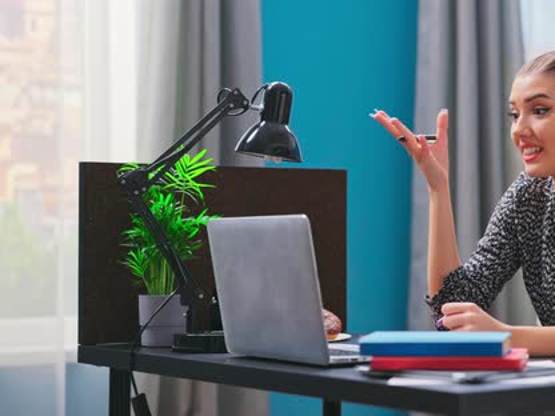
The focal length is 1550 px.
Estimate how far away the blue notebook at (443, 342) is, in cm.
262.7
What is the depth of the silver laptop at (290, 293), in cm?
285.9
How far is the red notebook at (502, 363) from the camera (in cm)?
260.8
